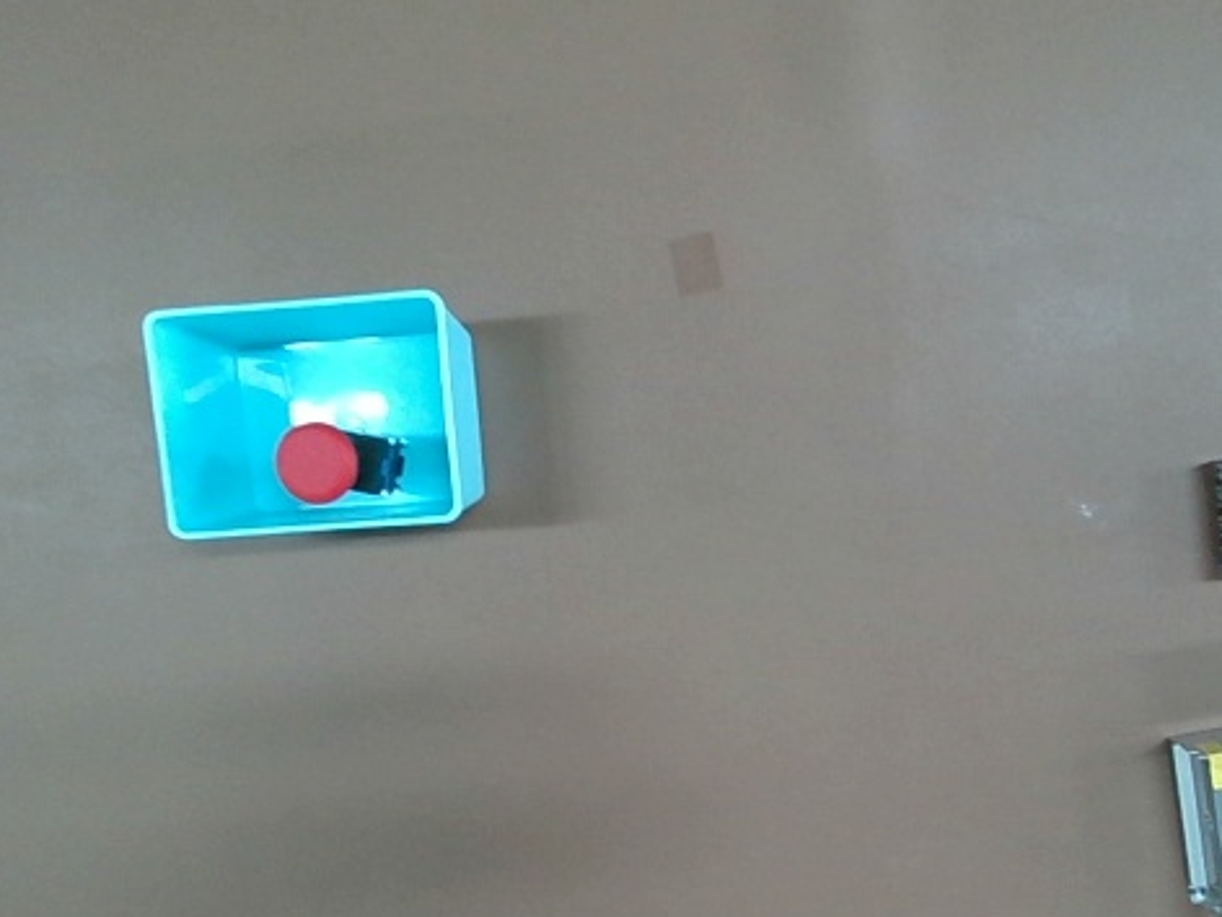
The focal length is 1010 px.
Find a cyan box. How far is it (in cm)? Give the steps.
Pixel: (469, 423)
Edges: (157, 428), (480, 404)
Span in pixels = √((480 - 157)² + (428 - 404)²) = 324 px
Actual span ≈ 15.3 cm
Depth = focal length × actual span / span in pixels = 1010 × 15.3 / 324 = 47.7 cm
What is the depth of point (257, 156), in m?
0.529
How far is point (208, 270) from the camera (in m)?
0.537
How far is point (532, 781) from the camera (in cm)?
56.6
